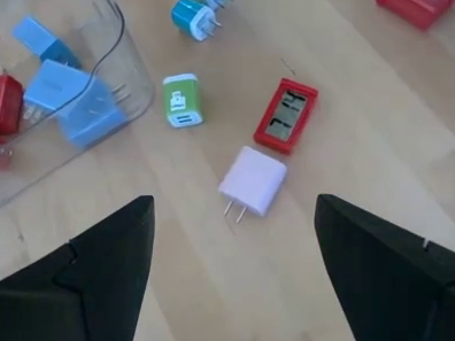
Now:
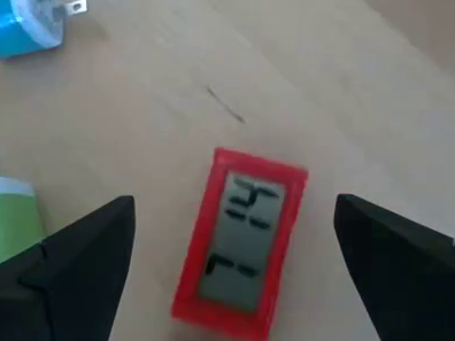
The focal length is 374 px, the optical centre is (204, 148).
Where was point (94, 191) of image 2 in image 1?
[225, 93]
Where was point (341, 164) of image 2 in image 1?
[334, 96]
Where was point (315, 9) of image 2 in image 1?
[336, 34]
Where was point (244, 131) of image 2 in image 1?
[295, 78]
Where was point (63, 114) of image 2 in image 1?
[216, 61]
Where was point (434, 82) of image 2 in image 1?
[382, 69]
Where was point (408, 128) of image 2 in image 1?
[366, 86]
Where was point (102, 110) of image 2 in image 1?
[234, 62]
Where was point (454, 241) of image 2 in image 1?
on the gripper
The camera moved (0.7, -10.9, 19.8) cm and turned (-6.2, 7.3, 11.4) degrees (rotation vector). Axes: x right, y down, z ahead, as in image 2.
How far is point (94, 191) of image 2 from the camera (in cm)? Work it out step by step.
In image 1: (225, 93)
Lens distortion: small
Without the rotation = (225, 93) rotated by (6.2, -7.3, -11.4) degrees = (162, 52)
Parallax in y = 52 - 191 = -139 px
Pixels from centre = 52 - 148 = -96 px
Depth = (focal length * move down - pixels from centre * move ahead) / parallax = (374 * (-10.9) - (-96) * 19.8) / (-139) = (-4076.6 - (-1900.8)) / (-139) = -2175.8 / (-139) = 15.7 cm
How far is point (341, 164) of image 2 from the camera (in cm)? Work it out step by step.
In image 1: (334, 96)
Lens distortion: small
Without the rotation = (334, 96) rotated by (6.2, -7.3, -11.4) degrees = (269, 37)
Parallax in y = 37 - 164 = -127 px
Pixels from centre = 37 - 148 = -111 px
Depth = (focal length * move down - pixels from centre * move ahead) / parallax = (374 * (-10.9) - (-111) * 19.8) / (-127) = (-4076.6 - (-2197.8)) / (-127) = -1878.8 / (-127) = 14.8 cm
